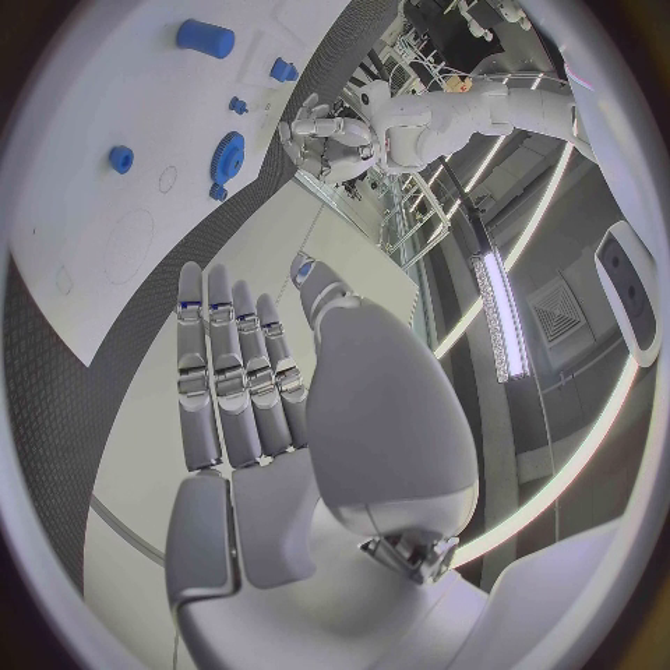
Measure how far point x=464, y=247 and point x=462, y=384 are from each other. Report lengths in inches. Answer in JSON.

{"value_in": 56.3}

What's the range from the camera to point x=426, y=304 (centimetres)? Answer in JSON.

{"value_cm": 215.5}

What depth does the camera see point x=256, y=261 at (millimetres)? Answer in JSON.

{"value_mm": 923}

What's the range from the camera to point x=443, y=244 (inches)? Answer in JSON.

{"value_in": 90.7}

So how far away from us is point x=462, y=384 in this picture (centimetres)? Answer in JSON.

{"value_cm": 170.7}

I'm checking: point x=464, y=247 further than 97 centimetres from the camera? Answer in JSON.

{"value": true}

